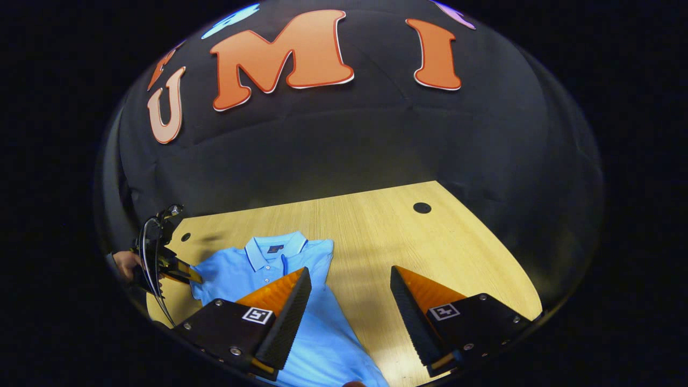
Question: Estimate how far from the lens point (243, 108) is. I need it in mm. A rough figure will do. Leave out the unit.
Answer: 307

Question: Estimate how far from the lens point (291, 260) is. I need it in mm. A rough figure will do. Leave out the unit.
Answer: 331

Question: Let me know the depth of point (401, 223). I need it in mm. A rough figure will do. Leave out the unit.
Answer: 407

